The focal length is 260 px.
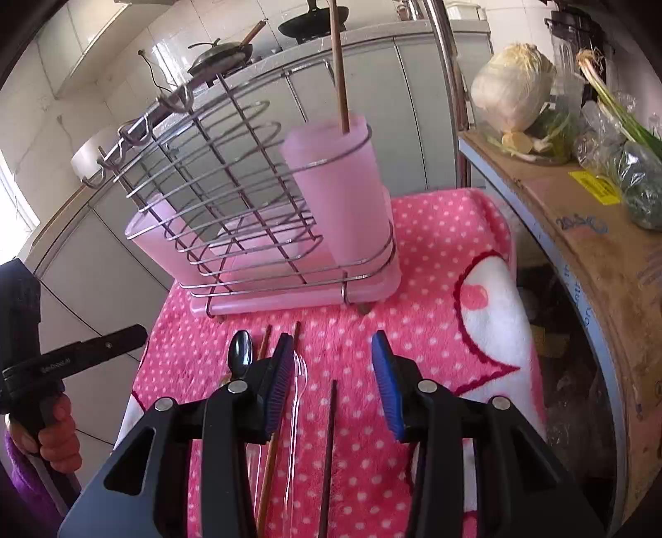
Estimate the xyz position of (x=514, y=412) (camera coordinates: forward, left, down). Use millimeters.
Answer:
(60, -62, 47)

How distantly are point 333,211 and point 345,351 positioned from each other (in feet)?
0.430

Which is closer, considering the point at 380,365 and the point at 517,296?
the point at 380,365

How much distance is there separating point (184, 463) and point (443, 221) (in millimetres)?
317

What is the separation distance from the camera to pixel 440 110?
0.757 meters

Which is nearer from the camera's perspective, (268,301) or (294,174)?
(294,174)

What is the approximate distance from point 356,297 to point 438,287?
0.086 m

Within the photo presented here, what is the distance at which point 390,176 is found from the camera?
999 mm

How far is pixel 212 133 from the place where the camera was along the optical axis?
2.710 feet

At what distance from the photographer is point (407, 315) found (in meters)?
0.235

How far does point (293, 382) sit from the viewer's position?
0.228 metres

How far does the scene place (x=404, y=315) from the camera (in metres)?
0.237

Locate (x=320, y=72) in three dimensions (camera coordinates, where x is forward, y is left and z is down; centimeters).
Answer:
(67.6, 4.2, -68.8)

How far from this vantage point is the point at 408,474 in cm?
14.3

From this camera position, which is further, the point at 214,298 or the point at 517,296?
the point at 214,298

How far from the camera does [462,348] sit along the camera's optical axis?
0.193m
